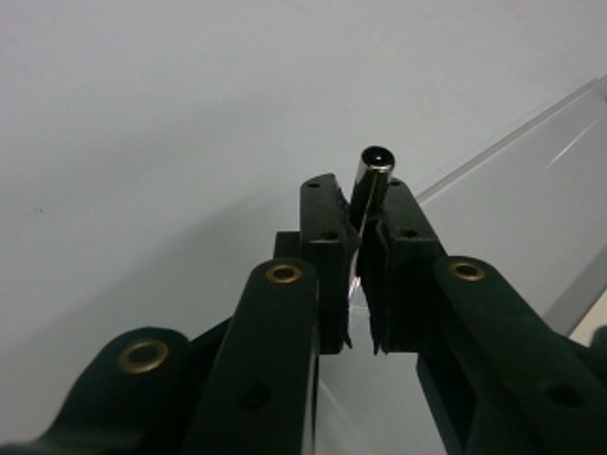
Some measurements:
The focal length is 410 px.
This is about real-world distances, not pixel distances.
straight-line distance the spot at (372, 416) to the spot at (463, 122): 134 mm
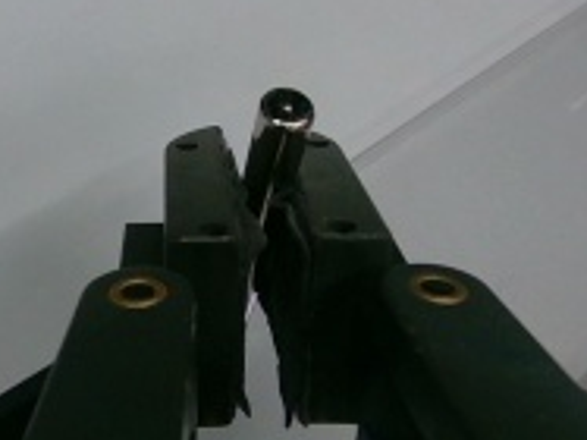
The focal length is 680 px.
straight-line distance the spot at (582, 334) to the spot at (246, 11): 112 mm
